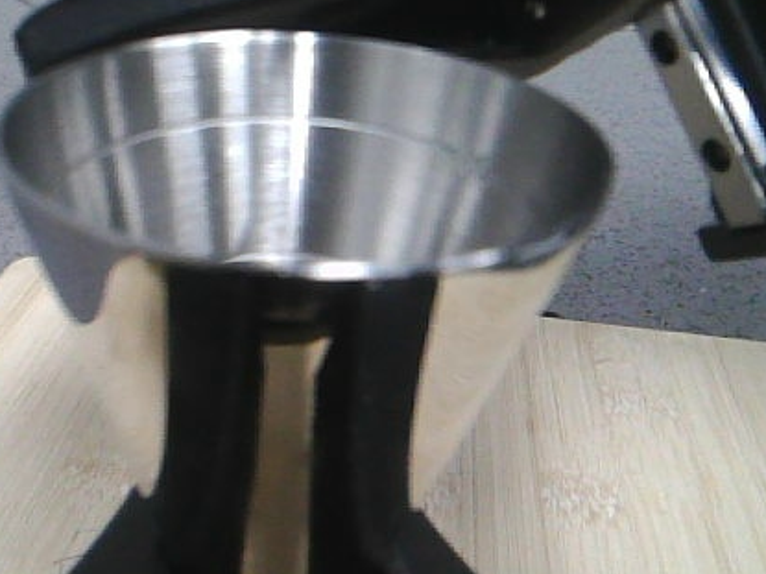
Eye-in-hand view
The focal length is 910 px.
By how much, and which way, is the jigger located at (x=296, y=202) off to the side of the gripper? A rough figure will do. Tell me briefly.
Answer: It comes to 3 mm right.
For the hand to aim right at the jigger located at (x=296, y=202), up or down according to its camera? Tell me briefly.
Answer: Needs to go up.
